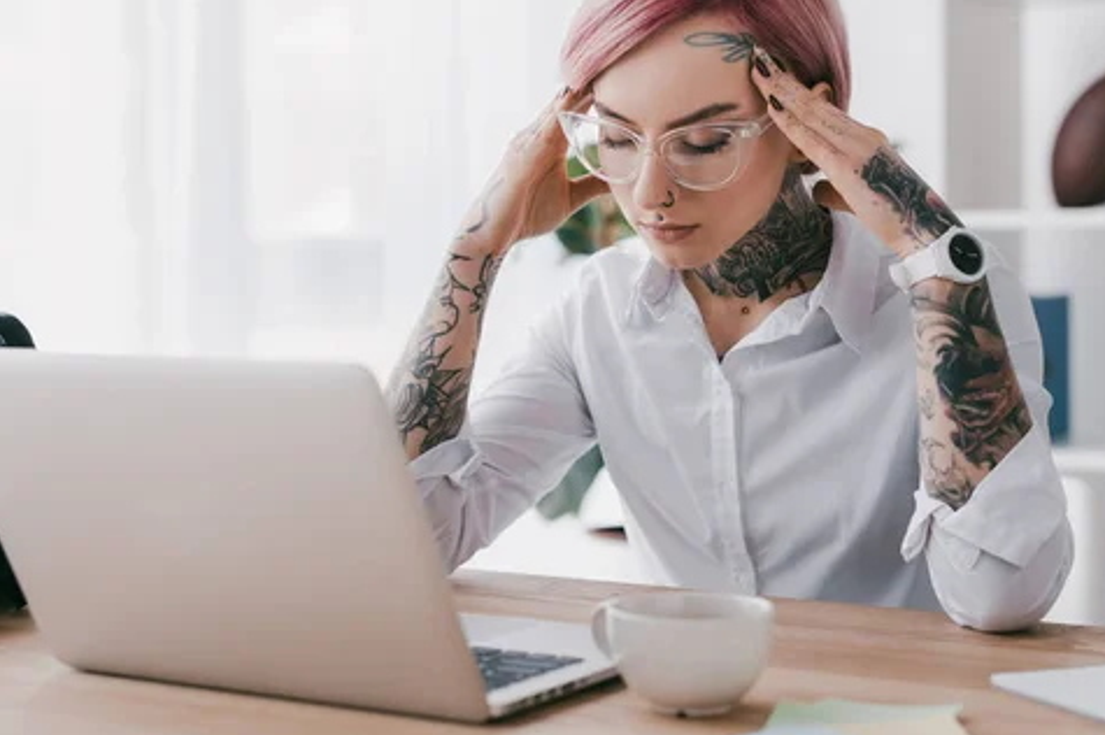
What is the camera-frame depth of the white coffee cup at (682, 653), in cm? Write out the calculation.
Edges: (592, 638), (773, 638)
Actual size across the line of sight: about 11.1 cm
Apparent size = 773 - 592 = 181 px
Focal length: about 1620 px
Distance = focal length * actual size / apparent size = 1620 * 11.1 / 181 = 99.3 cm
